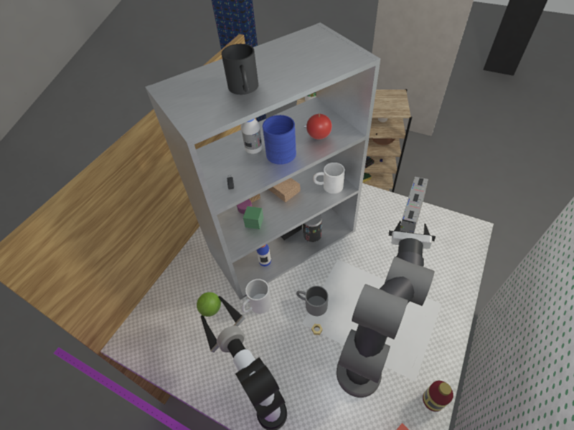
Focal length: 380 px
1. what is distance of point (374,193) to the camera
In feet, please.
about 5.3 feet
2. Camera-to-bottle at pixel (252,136) range (feet)?
about 3.5 feet
3. How far away from the viewer does point (321,303) sit (feet)?
about 4.3 feet
4. Need the farther of the mug at pixel (256,293) and point (57,297) from the camera.
the mug at pixel (256,293)
5. How much distance lies between the bottle at pixel (252,136) and the mug at pixel (256,293), point to point (feet)?
about 1.9 feet
6. Distance of point (411,246) from camera < 7.9 feet?
yes
7. what is distance between point (287,128) and point (420,317)
In feet, please.
about 2.5 feet
